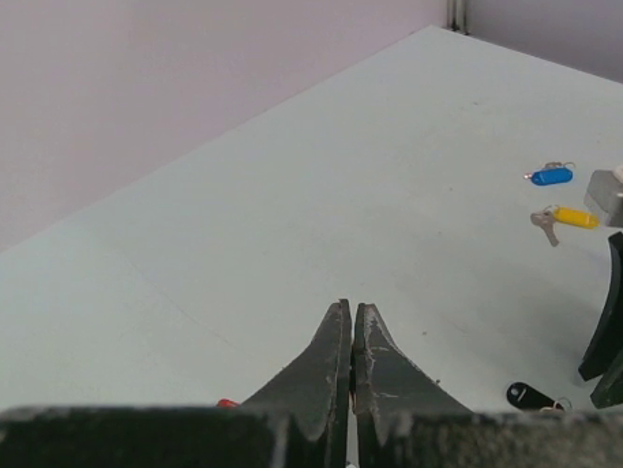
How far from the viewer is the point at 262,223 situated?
25.51 inches

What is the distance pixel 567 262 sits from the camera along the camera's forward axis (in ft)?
1.700

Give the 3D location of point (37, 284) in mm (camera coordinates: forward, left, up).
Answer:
(635, 313, -58)

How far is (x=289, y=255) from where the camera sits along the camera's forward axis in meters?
0.599

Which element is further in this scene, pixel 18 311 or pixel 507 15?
pixel 507 15

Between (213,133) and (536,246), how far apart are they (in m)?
0.482

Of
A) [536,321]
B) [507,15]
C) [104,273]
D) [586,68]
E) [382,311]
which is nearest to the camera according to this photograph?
[536,321]

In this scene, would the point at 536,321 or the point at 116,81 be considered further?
the point at 116,81

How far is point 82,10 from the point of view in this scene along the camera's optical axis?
62.1cm

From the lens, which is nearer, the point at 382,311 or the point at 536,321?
the point at 536,321

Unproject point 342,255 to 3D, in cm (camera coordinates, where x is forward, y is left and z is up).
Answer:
(58.4, -3.5, -2.4)

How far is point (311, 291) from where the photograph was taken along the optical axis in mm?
556

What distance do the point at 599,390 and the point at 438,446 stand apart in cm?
41.7

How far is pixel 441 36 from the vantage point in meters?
0.933

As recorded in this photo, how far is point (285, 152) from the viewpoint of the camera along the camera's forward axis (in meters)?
0.745

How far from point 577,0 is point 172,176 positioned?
26.42 inches

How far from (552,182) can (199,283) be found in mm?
422

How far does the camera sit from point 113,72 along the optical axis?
67.3 centimetres

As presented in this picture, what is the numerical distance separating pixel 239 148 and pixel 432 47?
15.43 inches

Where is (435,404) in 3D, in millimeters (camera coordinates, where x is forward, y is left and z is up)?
(79, -19, -26)

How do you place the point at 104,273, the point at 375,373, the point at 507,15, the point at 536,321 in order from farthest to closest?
the point at 507,15 > the point at 104,273 > the point at 536,321 > the point at 375,373

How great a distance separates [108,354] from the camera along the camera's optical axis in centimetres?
54.3

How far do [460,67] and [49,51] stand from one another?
575 millimetres
